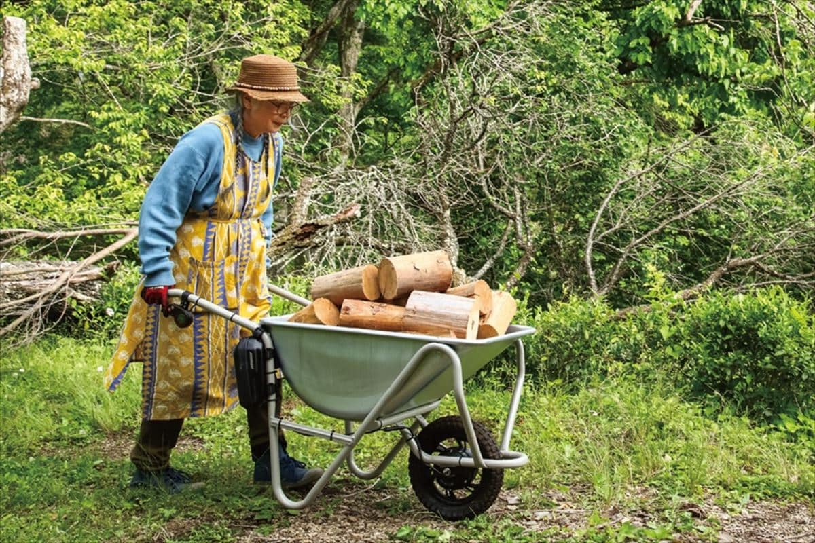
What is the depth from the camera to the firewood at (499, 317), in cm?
368.8
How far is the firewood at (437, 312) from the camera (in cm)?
355.1
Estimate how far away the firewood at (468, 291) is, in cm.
373.8
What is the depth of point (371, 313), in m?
3.637
